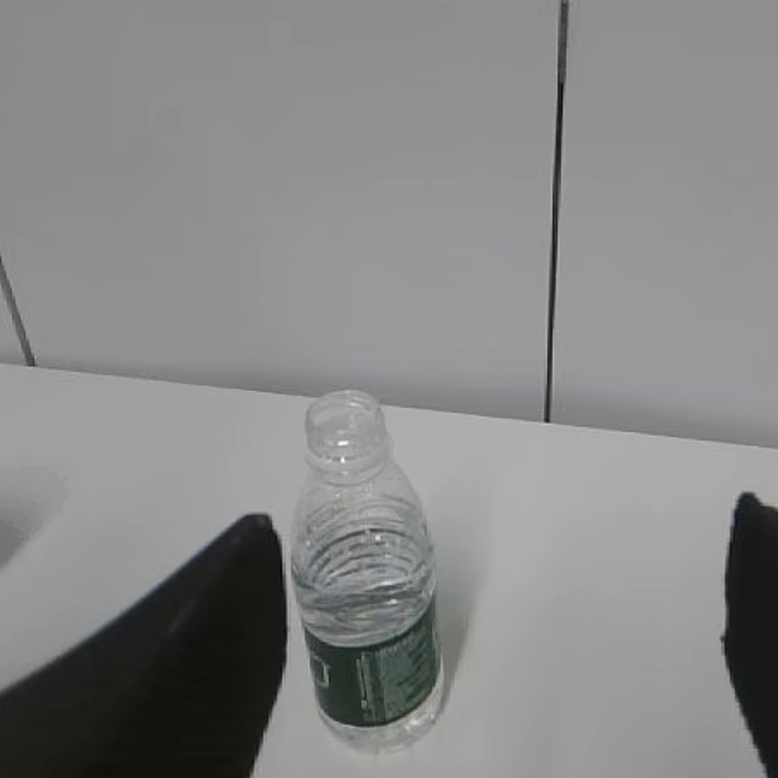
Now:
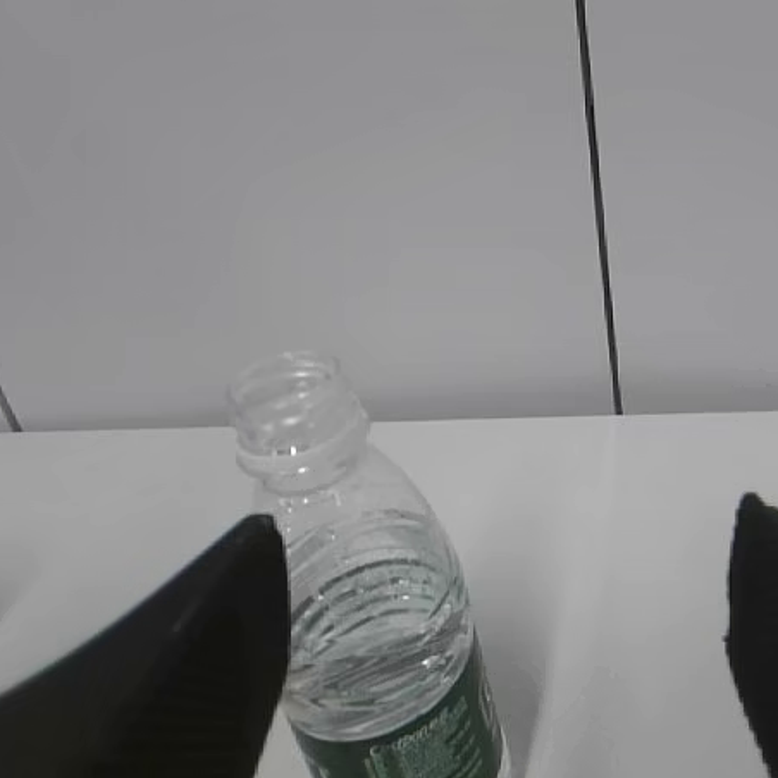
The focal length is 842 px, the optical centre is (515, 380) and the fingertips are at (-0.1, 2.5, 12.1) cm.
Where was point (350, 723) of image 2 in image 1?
[347, 634]
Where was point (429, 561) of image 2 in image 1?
[413, 535]
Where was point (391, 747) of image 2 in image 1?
[375, 654]
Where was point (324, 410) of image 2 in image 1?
[367, 436]
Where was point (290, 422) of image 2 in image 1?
[344, 443]
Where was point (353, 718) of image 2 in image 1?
[350, 631]
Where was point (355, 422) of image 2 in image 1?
[385, 444]
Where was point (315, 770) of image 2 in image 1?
[318, 664]
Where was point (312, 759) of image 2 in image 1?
[316, 656]
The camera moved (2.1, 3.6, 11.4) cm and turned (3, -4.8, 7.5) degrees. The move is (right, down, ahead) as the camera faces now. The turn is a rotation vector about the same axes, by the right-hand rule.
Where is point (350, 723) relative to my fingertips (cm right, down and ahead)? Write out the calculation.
Same point in image 1: (347, 634)
Lens distortion: small
Without the rotation = (347, 634) rotated by (-3, 4.8, -7.5) degrees = (454, 695)
Shift in x = 454 − 350 = 104 px
Pixels from centre = 454 − 515 = -61 px
Depth = (focal length × move right − pixels from centre × move ahead) / shift = (842 × 2.1 − (-61) × 11.4) / 104 = (1768.2 − (-695.4)) / 104 = 2463.6 / 104 = 23.7 cm
Right of the camera = (x − centre x) × depth / focal length = (350 − 515) × 23.7 / 842 = -4.6 cm
Down from the camera = (y − centre y) × depth / focal length = (723 − 380) × 23.7 / 842 = 9.7 cm
From the fingertips = (right, down, depth) − fingertips = (-4.6, 9.7, 23.7) − (-0.1, 2.5, 12.1) = (-4.5, 7.2, 11.6) cm
Is that point where the fingertips would close? no
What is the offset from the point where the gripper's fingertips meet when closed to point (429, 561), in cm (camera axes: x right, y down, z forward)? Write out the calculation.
Same point in image 1: (413, 535)
Lens distortion: small
Without the rotation = (413, 535) rotated by (-3, 4.8, -7.5) degrees = (507, 587)
Shift in x = 507 − 429 = 78 px
Pixels from centre = 507 − 515 = -8 px
Depth = (focal length × move right − pixels from centre × move ahead) / shift = (842 × 2.1 − (-8) × 11.4) / 78 = (1768.2 − (-91.2)) / 78 = 1859.4 / 78 = 23.8 cm
Right of the camera = (x − centre x) × depth / focal length = (429 − 515) × 23.8 / 842 = -2.4 cm
Down from the camera = (y − centre y) × depth / focal length = (561 − 380) × 23.8 / 842 = 5.1 cm
From the fingertips = (right, down, depth) − fingertips = (-2.4, 5.1, 23.8) − (-0.1, 2.5, 12.1) = (-2.3, 2.6, 11.7) cm
Is that point where the fingertips would close? no
